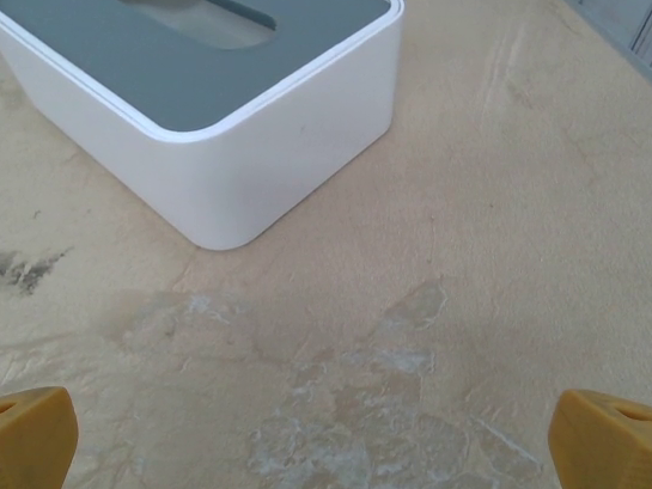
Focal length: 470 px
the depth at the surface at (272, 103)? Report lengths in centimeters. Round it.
around 16 cm

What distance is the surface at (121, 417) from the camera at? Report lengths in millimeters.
around 153 mm

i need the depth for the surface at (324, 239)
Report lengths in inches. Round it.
around 8 in

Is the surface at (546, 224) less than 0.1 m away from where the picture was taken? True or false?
false

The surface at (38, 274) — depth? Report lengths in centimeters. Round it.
around 19 cm

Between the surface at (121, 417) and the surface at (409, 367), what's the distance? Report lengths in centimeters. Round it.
around 10 cm

